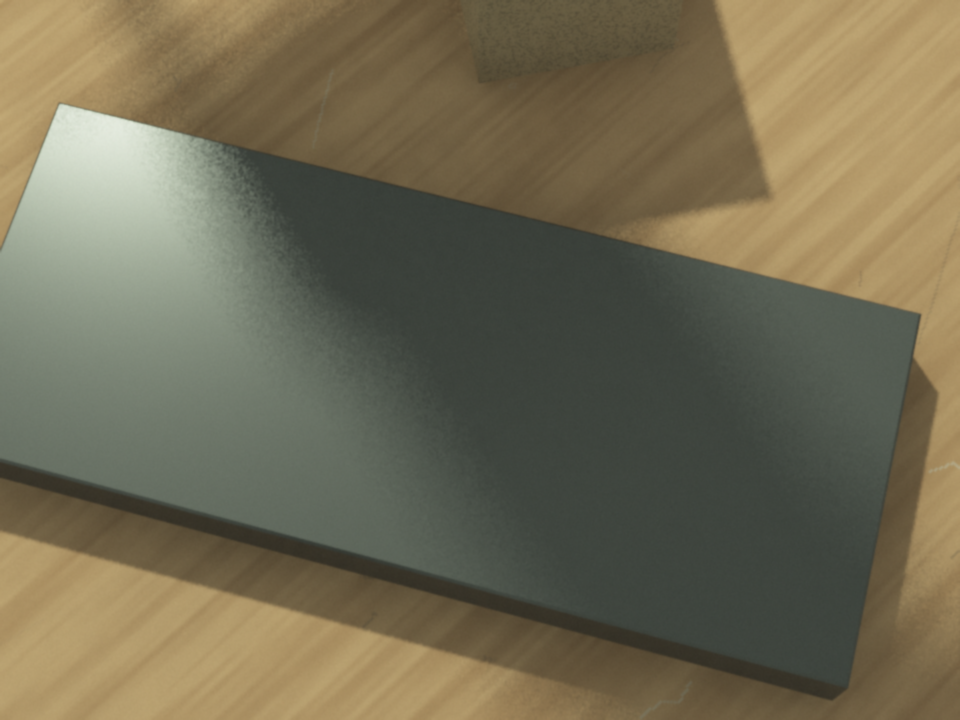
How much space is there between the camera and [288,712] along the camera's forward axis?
451mm

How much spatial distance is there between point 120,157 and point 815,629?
0.233 meters

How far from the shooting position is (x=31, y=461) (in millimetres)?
452

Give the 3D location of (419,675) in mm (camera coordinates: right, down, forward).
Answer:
(-16, 85, 454)

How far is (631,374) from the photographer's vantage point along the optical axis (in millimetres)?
459

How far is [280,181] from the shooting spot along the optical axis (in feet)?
1.573

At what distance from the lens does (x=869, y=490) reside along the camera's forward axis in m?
0.448

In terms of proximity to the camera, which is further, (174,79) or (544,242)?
(174,79)

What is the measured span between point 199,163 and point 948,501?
232 mm

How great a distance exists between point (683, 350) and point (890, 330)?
0.188 feet

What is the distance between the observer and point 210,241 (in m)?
0.473

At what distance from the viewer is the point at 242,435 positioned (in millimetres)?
454

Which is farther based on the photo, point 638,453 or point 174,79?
point 174,79

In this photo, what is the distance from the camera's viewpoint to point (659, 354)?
461 millimetres

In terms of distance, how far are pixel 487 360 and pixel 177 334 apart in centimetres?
8.6

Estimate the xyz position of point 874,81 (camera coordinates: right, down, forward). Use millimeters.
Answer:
(120, -85, 516)
